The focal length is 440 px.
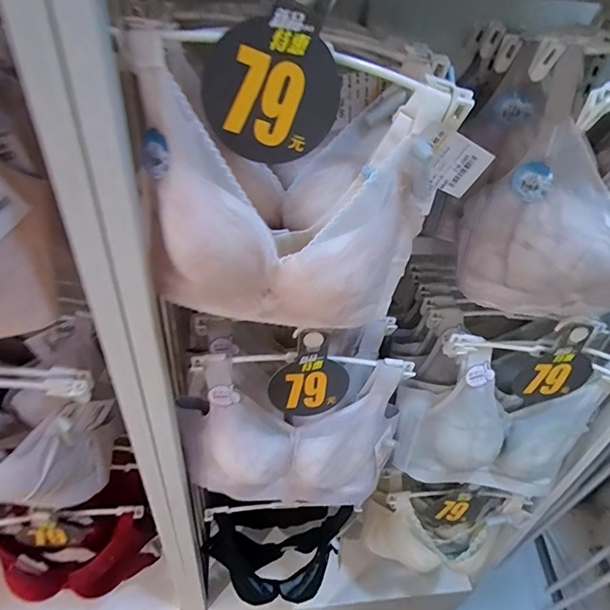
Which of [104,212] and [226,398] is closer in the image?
[104,212]

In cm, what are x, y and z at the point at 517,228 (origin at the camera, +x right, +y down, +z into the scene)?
(22.0, -8.0, 45.2)

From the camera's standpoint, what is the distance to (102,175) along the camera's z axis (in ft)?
1.085

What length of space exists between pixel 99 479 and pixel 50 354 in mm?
200

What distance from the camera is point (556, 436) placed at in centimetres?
61.8

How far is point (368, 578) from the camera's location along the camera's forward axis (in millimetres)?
1004

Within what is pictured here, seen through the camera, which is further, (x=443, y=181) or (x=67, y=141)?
(x=443, y=181)

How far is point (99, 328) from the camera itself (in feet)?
1.381

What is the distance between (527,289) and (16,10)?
50.9 centimetres

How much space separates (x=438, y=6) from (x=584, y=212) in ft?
0.895

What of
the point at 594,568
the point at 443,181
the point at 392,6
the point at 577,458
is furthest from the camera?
the point at 594,568

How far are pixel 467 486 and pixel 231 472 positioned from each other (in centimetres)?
40.9

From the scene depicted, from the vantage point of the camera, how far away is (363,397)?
55.2 cm

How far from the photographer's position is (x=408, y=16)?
0.478 meters

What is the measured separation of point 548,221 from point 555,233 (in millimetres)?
13

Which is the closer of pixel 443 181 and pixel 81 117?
pixel 81 117

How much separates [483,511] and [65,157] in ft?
2.905

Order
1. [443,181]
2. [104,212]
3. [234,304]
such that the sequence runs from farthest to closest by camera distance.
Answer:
[234,304] → [443,181] → [104,212]

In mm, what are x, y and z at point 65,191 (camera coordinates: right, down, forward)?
(-178, -84, 324)

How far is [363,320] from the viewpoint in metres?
0.485

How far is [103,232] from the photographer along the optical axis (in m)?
0.359

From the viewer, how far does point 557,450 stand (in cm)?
62.8

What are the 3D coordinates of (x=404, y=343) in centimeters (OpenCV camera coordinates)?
(16.1, 6.2, 70.5)
